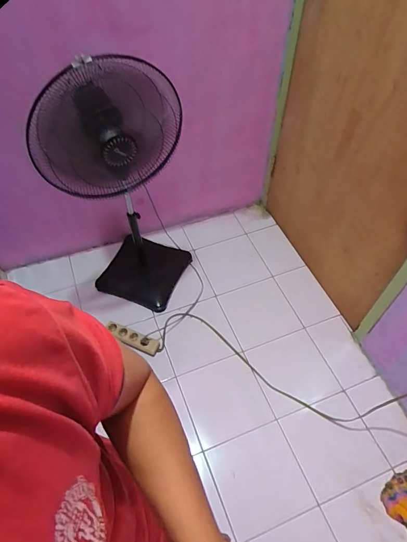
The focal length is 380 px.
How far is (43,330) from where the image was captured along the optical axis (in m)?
0.258

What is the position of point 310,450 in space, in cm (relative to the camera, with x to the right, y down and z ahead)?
(39.0, 65.3, 137.1)

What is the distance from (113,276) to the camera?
1739 millimetres

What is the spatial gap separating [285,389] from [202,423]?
35.8 cm

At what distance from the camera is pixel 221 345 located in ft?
5.301

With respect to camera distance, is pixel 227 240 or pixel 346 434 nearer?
pixel 346 434

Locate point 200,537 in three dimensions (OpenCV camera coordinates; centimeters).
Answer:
(-0.3, 25.2, 35.5)

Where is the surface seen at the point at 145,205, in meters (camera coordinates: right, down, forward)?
(-0.283, -0.324, 1.849)

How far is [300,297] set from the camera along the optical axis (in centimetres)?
176.1

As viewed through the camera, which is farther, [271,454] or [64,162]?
[271,454]

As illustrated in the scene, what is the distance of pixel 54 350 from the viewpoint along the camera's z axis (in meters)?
0.265

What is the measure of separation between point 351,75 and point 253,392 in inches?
46.01

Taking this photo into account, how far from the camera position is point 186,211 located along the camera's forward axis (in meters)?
1.986

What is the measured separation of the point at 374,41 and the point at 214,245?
3.573 feet

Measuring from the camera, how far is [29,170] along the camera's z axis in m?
1.474

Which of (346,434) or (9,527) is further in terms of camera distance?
(346,434)

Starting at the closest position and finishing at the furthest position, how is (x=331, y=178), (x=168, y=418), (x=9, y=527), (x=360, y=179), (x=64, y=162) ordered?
(x=9, y=527) → (x=168, y=418) → (x=64, y=162) → (x=360, y=179) → (x=331, y=178)

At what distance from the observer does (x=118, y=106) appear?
98.0cm

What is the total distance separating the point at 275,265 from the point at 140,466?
1542mm

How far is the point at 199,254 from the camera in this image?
1878 mm

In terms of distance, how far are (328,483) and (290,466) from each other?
133 millimetres

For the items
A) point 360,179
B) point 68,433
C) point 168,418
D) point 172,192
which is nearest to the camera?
point 68,433

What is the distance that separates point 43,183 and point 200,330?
2.902 ft
